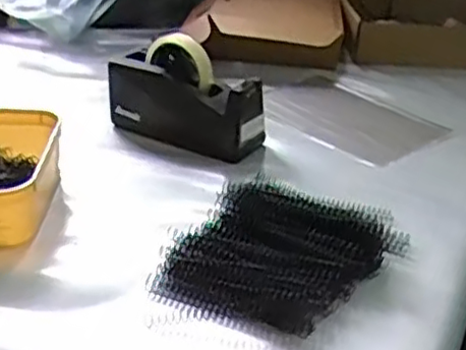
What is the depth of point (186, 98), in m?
0.845
